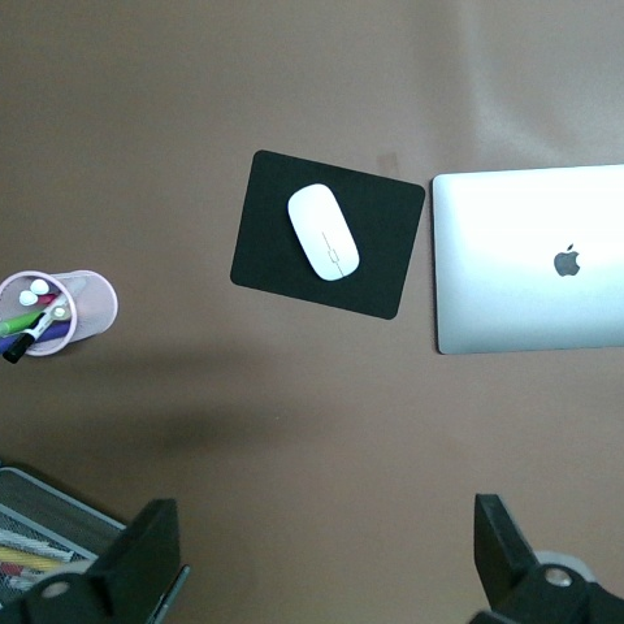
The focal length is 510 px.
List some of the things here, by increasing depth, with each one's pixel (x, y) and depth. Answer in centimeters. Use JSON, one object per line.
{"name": "black marker", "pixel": [26, 338], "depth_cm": 51.7}
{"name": "white computer mouse", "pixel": [321, 229], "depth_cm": 57.7}
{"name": "black mouse pad", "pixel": [382, 216], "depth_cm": 59.6}

